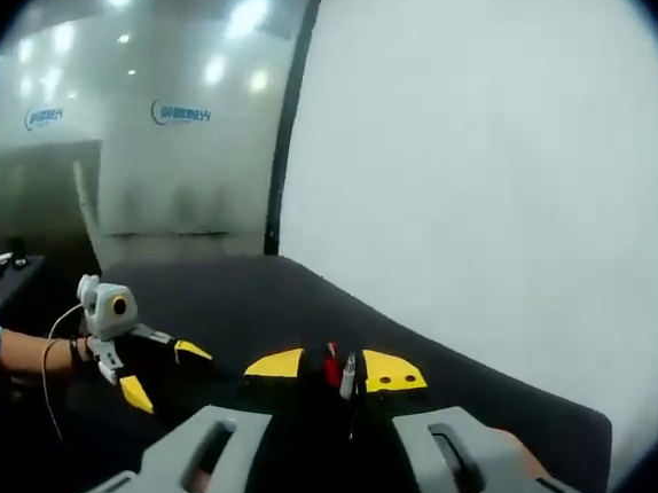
The depth of the spot at pixel (164, 253) is 79.8 centimeters.
The scene depth at the spot at pixel (457, 60) is 37.0 centimeters.
Between the spot at pixel (483, 322) and the spot at pixel (266, 57), the one more in the foreground is the spot at pixel (483, 322).
Depth-wise, of the spot at pixel (258, 222) and the spot at pixel (327, 217), the nearer is the spot at pixel (327, 217).
The estimated depth of the spot at pixel (206, 198) from the camera is 85.2 centimeters.
The actual distance between the spot at pixel (206, 198) and the spot at pixel (258, 222) is close to 25.4 centimeters.
